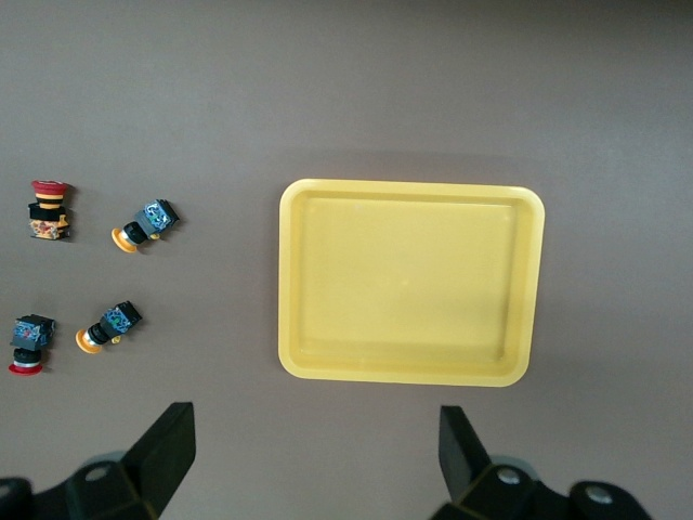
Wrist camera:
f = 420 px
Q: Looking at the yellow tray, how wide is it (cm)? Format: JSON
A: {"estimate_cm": 33.0}
